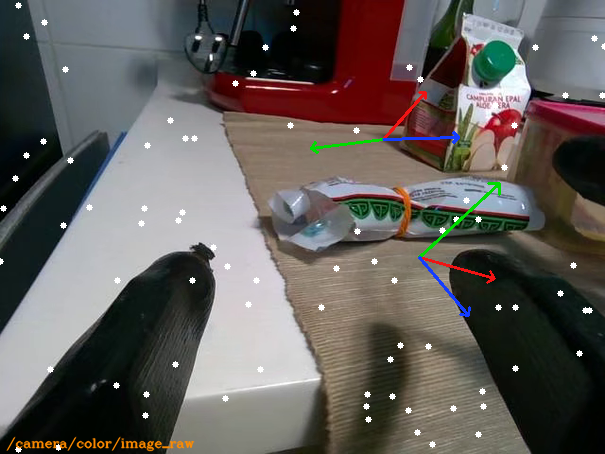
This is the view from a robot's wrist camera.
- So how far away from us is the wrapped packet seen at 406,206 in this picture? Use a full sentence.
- The depth of the wrapped packet seen at 406,206 is 190 mm.
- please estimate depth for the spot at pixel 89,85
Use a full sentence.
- The camera's distance to the spot at pixel 89,85 comes out to 565 mm.
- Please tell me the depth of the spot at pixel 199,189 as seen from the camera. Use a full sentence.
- The spot at pixel 199,189 lies at roughly 236 mm from the camera.
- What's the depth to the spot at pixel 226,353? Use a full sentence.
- The spot at pixel 226,353 is at a depth of 124 mm.
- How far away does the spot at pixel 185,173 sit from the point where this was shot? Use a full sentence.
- The distance between the lens and the spot at pixel 185,173 is 258 mm.
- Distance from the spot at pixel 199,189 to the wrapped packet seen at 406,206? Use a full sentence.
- Taking depth into account, the wrapped packet seen at 406,206 and the spot at pixel 199,189 are 123 mm apart.
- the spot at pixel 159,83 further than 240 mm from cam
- Yes
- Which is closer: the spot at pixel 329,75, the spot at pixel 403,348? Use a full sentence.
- Of the spot at pixel 329,75 and the spot at pixel 403,348, the shallower in depth is the spot at pixel 403,348.
